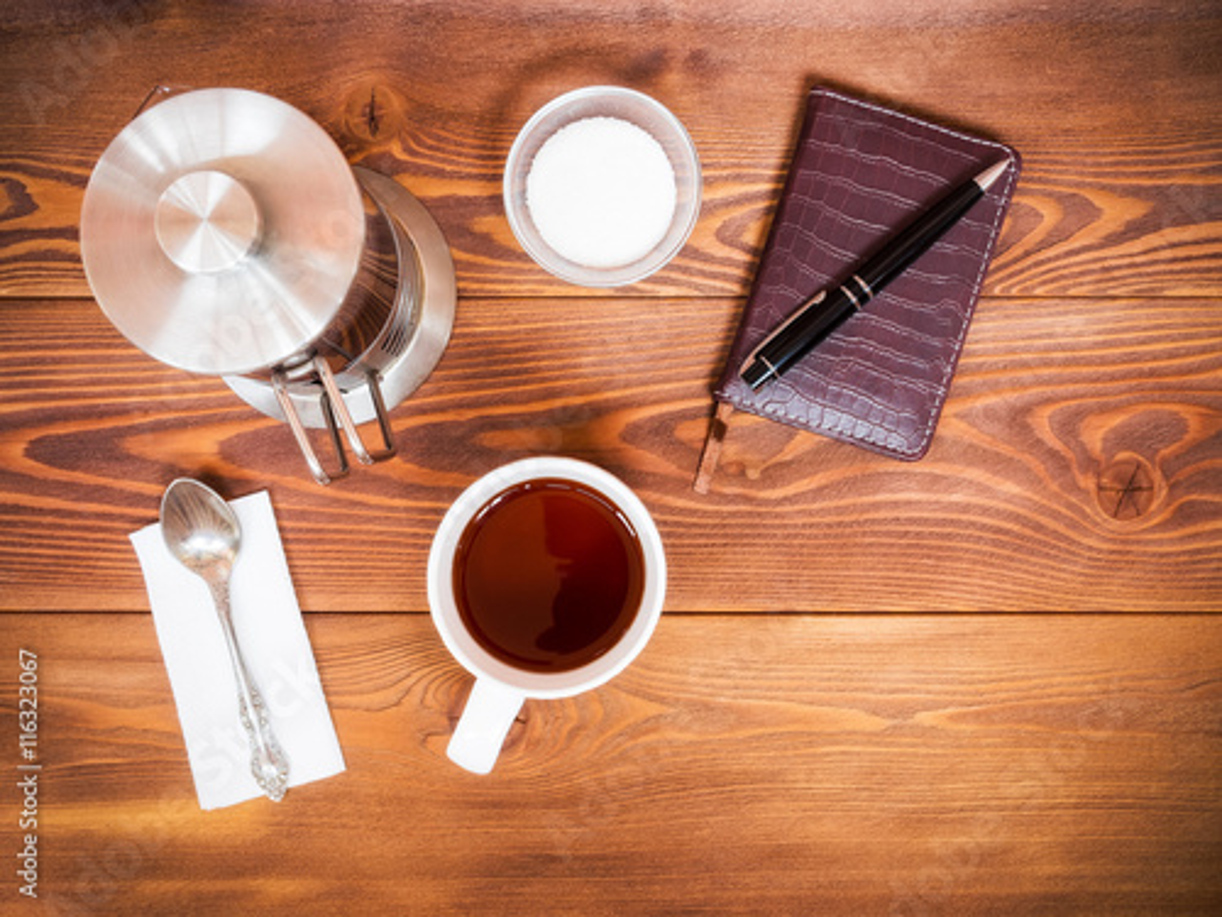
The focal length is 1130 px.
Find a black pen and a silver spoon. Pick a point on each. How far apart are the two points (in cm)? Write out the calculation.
Black pen: at (861, 284), depth ≈ 45.8 cm
Silver spoon: at (213, 566), depth ≈ 47.2 cm
Gap in the image plane ≈ 29.0 cm
Depth gap = 47.2 - 45.8 = 1.4 cm
Distance = √(gap in the image plane² + depth gap²) = √(29.0² + 1.4²) = 29.0 cm
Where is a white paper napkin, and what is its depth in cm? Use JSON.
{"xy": [260, 651], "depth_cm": 47.7}
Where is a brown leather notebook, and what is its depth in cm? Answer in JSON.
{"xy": [827, 250], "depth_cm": 46.7}
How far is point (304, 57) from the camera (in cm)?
47.5
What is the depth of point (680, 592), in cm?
48.5
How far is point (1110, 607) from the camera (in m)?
0.49
